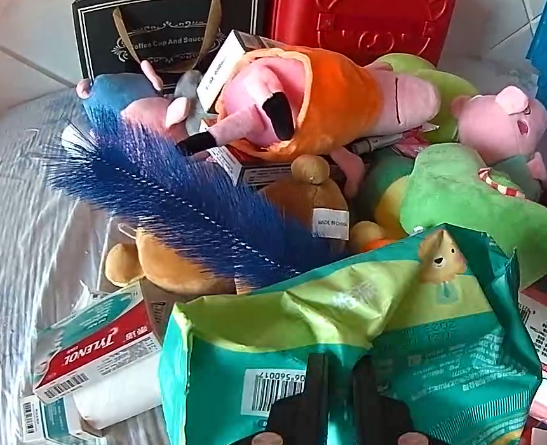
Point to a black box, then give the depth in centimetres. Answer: [164, 26], 50.0 cm
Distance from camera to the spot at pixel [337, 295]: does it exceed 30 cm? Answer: No
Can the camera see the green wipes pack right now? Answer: Yes
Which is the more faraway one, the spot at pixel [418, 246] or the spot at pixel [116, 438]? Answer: spot at pixel [116, 438]
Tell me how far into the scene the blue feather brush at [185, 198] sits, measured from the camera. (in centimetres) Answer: 24.2
